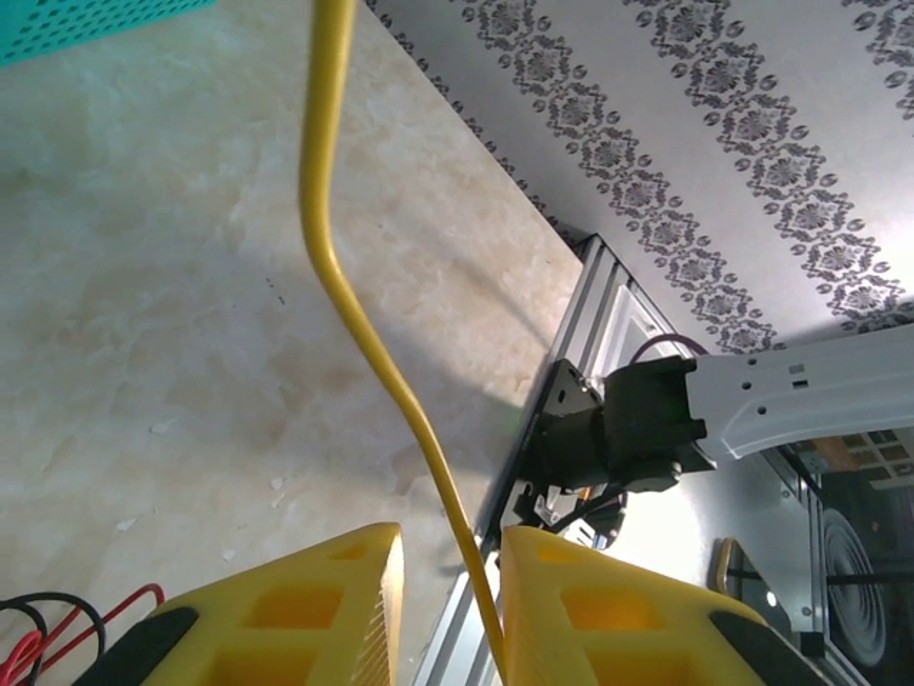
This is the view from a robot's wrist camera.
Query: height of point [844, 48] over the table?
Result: 29.1 centimetres
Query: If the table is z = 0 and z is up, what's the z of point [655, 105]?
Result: 14.0 centimetres
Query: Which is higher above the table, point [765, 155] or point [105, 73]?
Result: Point [765, 155]
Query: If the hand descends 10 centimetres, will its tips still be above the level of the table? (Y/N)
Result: Y
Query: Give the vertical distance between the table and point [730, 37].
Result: 22.6 centimetres
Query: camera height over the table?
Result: 32.6 centimetres
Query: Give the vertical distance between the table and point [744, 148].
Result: 18.6 centimetres
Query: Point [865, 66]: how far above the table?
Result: 29.8 centimetres
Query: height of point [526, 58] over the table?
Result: 6.4 centimetres
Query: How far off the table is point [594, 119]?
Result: 8.2 centimetres
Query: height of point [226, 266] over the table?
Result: 0.0 centimetres
